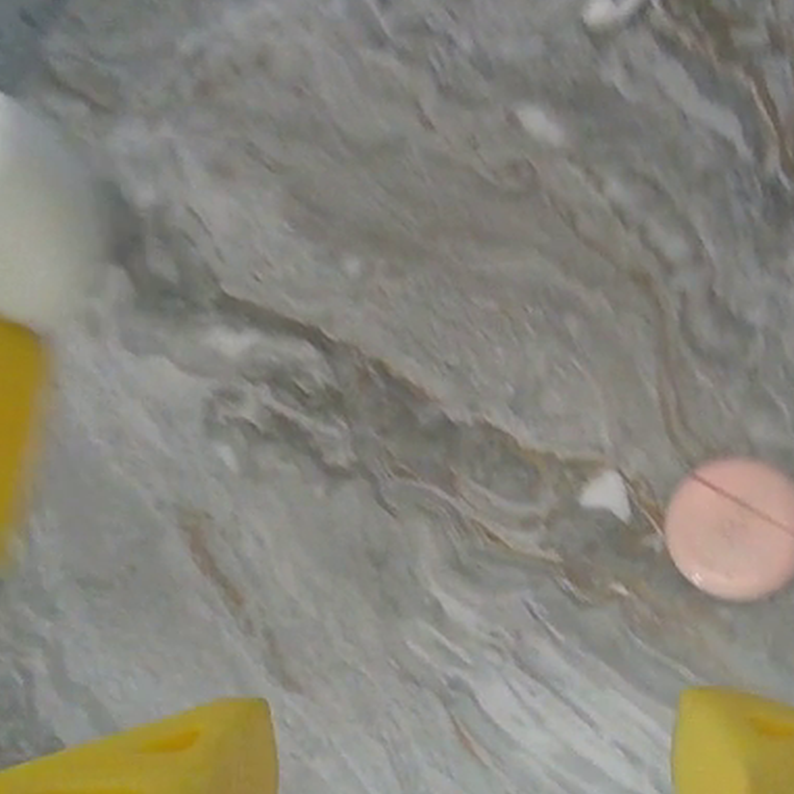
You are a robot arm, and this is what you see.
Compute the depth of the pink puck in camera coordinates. Roughly 27.8 cm
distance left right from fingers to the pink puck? 9.3 cm right
